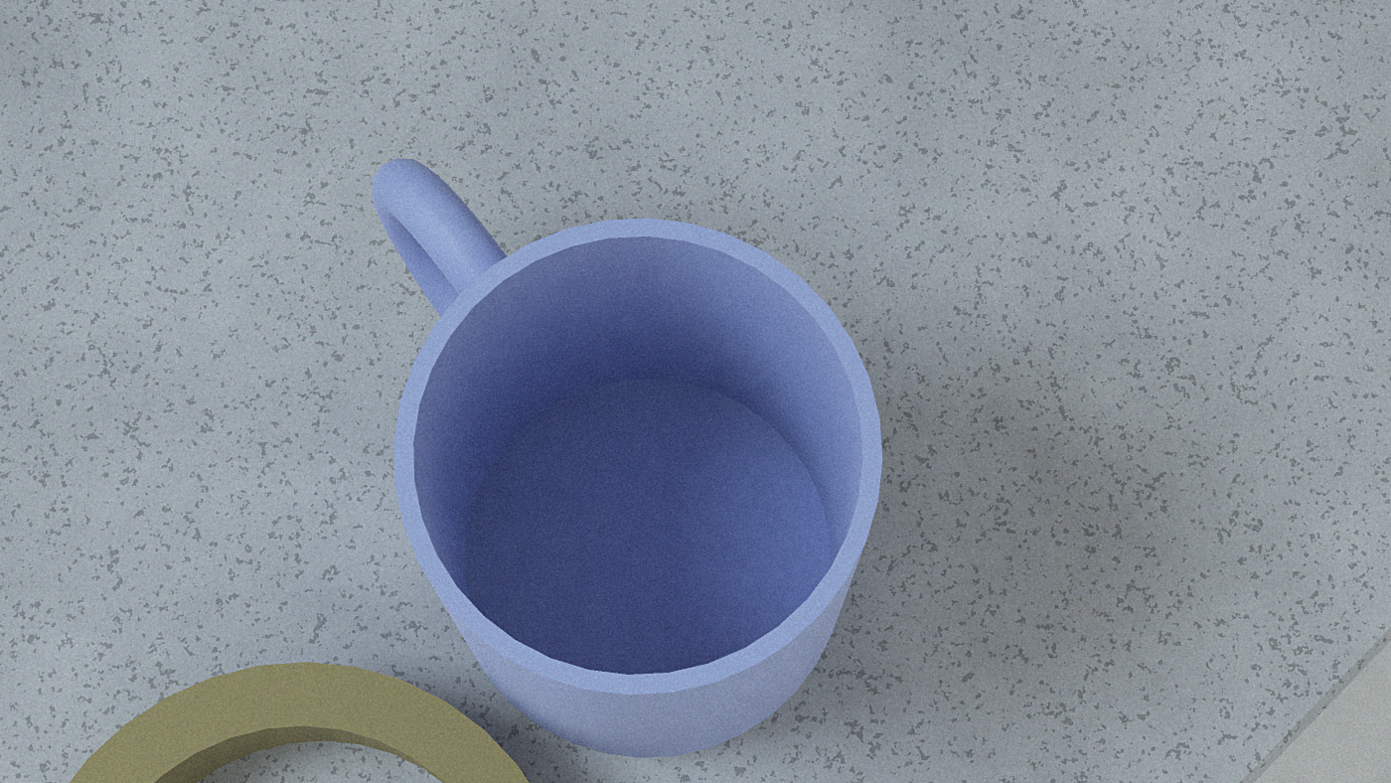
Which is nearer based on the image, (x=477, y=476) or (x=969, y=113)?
(x=477, y=476)

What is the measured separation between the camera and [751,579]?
17.89 inches

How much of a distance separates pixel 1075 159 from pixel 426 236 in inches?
5.87

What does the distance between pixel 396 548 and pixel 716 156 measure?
0.100 meters

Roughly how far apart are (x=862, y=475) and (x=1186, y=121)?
0.489ft

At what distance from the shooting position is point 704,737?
0.432 metres

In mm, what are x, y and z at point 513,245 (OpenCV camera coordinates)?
(-36, -29, 475)

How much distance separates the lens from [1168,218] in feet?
1.564

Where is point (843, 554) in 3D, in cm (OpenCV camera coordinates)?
(2.2, 2.5, 36.6)

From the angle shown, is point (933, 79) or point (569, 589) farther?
point (933, 79)

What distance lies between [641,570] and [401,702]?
0.177 feet

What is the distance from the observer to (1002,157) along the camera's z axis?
480 millimetres

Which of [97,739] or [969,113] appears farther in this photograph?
[969,113]

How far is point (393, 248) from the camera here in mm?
475

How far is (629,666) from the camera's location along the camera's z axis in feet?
1.477

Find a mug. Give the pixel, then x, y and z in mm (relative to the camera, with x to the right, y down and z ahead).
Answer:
(629, 467), at (-13, 14, 460)

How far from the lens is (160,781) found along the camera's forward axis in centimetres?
42.8

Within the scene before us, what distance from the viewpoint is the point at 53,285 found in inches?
18.61
